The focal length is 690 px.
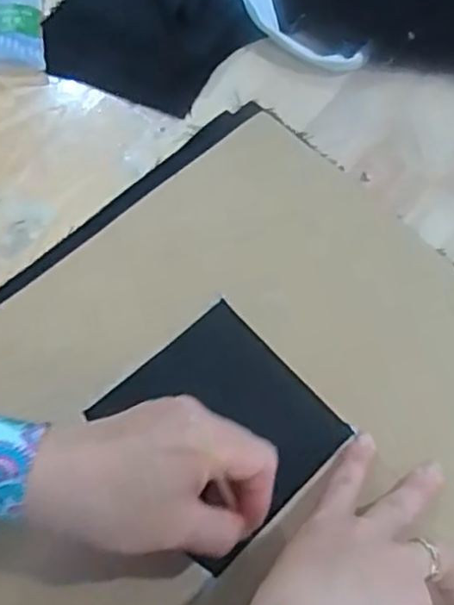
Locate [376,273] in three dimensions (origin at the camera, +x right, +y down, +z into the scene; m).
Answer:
(0.101, -0.021, 0.465)

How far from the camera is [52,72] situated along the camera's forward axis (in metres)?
0.53

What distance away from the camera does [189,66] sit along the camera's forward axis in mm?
530

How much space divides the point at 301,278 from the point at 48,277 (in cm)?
16.7

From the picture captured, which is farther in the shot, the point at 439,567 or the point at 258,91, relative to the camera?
the point at 258,91

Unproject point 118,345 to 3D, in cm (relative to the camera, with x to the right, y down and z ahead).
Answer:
(-6.8, 2.5, 43.6)

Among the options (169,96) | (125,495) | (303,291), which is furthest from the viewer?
(169,96)

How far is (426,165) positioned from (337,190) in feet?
0.25

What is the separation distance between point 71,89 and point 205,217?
163mm

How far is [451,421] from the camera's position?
419 millimetres

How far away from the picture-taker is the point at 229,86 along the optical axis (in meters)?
0.53

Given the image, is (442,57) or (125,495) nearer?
(125,495)

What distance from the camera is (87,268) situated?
0.46 metres

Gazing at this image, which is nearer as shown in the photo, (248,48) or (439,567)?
(439,567)

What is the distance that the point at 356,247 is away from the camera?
0.47 m

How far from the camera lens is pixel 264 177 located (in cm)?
48.6

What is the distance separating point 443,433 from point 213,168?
0.763 feet

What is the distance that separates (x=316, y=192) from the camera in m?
0.49

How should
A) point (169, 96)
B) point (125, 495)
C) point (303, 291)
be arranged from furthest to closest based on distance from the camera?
point (169, 96) > point (303, 291) > point (125, 495)

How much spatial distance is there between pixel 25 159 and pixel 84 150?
0.04 metres

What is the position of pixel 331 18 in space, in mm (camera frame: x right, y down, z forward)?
(85, -230, 534)

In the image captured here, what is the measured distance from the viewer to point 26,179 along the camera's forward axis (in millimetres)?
496

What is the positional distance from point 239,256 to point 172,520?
7.33 inches
